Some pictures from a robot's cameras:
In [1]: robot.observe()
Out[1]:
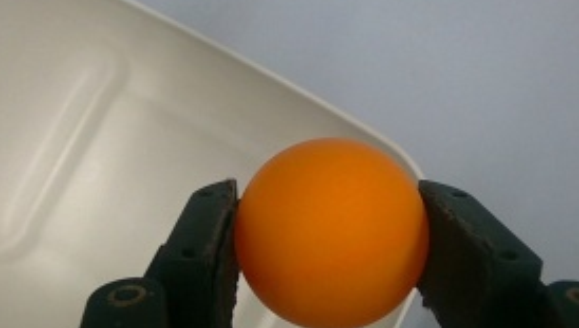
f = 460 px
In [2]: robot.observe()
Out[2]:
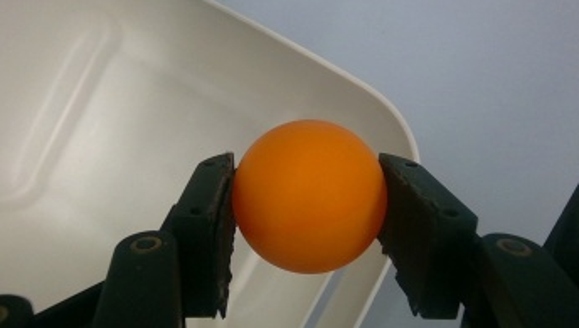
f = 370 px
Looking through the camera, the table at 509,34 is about 266mm away.
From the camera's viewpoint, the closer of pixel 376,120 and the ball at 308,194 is the ball at 308,194.
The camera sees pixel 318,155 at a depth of 76mm.
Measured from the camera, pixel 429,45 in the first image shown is 317mm away.
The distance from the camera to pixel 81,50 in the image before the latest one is 320mm.
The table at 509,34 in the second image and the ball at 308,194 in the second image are 267mm apart.
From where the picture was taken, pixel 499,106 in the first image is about 308mm away.
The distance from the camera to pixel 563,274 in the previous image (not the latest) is 295mm.
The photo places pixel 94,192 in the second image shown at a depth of 285mm.
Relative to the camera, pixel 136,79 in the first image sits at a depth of 331mm.
